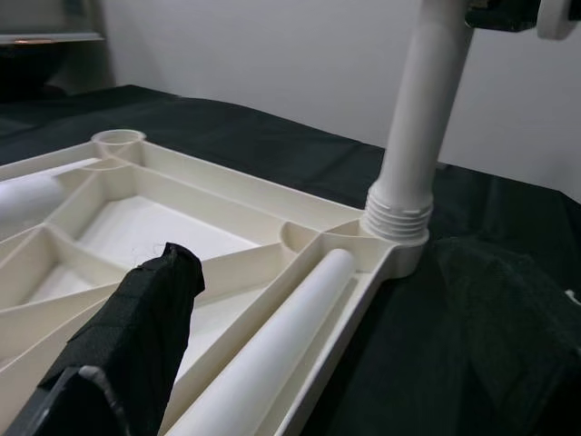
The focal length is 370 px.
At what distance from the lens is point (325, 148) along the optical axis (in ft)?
1.802

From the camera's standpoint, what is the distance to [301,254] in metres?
0.258

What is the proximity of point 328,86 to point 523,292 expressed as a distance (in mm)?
570

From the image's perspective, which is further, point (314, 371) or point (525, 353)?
point (314, 371)

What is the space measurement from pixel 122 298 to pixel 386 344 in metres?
0.193

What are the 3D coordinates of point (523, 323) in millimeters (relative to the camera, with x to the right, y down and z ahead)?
(43, 21, 68)

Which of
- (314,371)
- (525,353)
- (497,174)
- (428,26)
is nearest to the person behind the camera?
(525,353)

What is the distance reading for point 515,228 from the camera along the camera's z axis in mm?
370

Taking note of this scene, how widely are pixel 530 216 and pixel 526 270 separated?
0.384 m

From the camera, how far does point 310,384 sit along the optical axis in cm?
17.2

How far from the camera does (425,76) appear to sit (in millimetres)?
240

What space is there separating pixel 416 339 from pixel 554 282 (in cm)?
17.7

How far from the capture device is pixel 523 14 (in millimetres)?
208

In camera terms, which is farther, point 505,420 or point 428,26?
point 428,26

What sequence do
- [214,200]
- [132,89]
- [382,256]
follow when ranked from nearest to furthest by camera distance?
[382,256]
[214,200]
[132,89]

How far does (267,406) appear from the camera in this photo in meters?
0.171

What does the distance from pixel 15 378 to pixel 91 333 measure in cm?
16.1

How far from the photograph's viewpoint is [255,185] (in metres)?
0.362

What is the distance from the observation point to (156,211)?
0.353 metres

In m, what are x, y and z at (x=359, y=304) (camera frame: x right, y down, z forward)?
(0.040, 0.056, 0.225)

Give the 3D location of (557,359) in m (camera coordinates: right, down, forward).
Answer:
(0.044, 0.024, 0.060)

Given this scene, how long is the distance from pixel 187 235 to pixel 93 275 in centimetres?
8.1

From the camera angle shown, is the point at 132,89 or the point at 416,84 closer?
the point at 416,84
